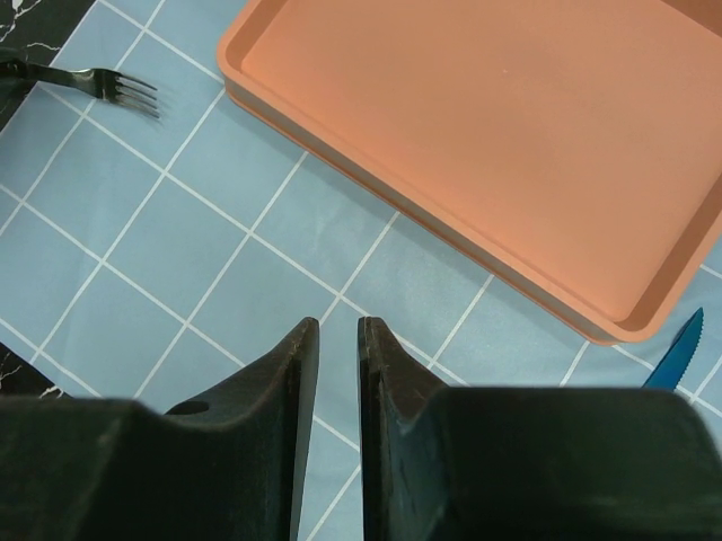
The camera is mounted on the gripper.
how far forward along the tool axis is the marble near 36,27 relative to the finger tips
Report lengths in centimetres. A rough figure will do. 29cm
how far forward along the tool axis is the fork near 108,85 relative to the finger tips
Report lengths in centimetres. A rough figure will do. 25cm
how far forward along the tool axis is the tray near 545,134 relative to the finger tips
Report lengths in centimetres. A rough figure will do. 19cm
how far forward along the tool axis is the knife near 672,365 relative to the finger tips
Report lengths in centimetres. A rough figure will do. 6cm
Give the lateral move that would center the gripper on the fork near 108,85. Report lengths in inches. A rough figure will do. 7in left
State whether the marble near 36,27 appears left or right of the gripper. left
